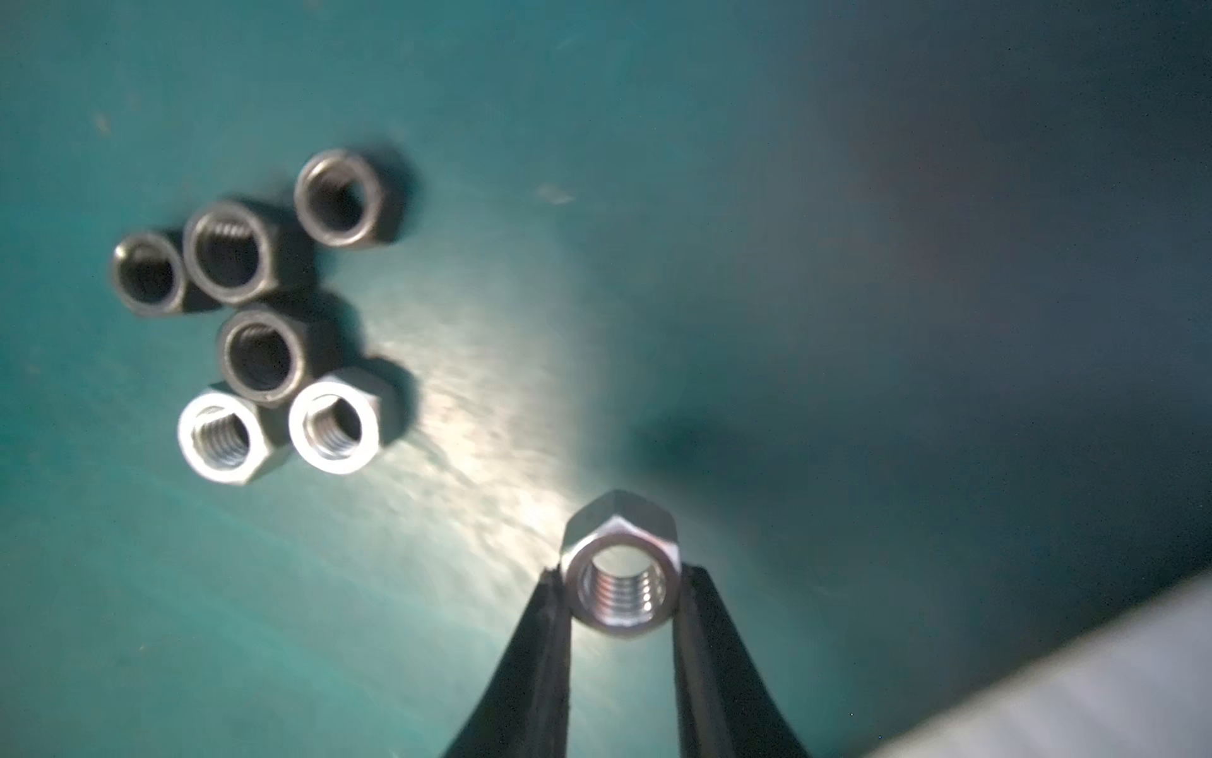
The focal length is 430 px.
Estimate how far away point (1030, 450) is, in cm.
11.7
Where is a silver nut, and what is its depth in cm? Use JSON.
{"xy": [625, 606], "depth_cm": 9.1}
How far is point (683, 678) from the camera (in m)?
0.084
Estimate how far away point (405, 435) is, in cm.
12.1
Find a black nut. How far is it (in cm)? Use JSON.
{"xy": [275, 348], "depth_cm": 11.6}
